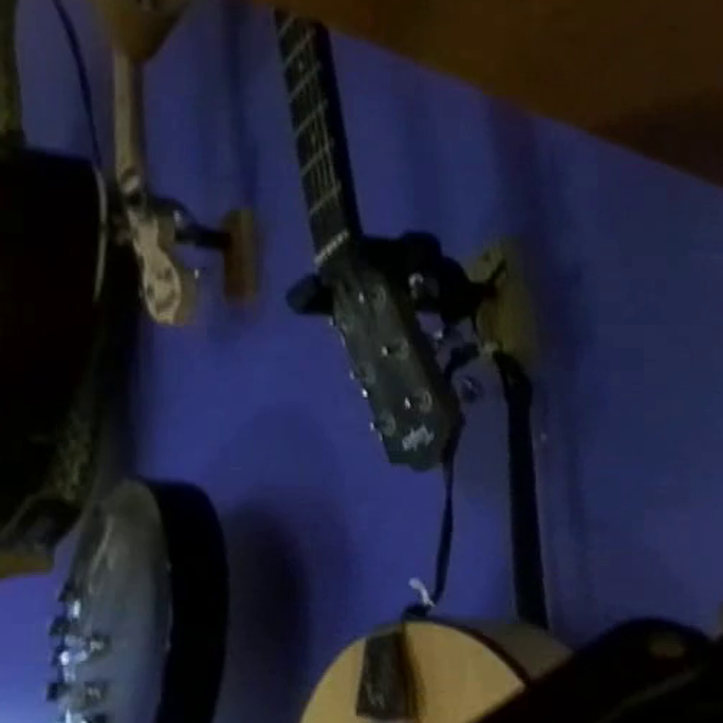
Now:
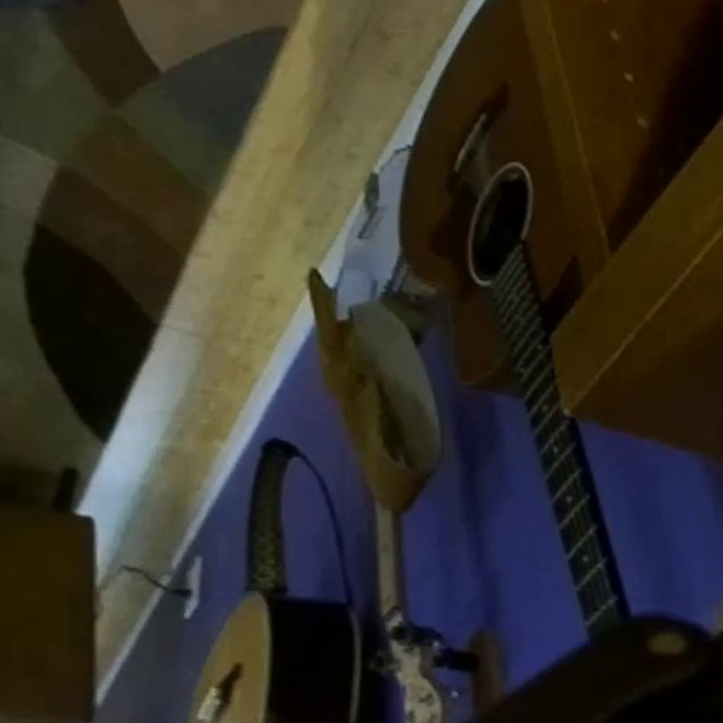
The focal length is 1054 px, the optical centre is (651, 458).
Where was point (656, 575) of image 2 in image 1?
[405, 181]
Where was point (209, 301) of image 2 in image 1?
out of view
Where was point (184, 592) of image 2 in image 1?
out of view
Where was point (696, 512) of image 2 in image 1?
[461, 105]
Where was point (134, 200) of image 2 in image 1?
out of view
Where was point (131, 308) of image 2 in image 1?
out of view
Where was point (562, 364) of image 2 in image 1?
out of view
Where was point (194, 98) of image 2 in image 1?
out of view
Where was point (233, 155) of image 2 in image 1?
out of view
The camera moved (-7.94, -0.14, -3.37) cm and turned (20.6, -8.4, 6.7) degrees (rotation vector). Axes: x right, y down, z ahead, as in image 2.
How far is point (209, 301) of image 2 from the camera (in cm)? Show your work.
Match in image 1: out of view, so can't triangulate
Depth ≈ 214.2 cm
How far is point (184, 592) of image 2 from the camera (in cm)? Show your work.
Match in image 1: out of view, so can't triangulate
Depth ≈ 256.6 cm
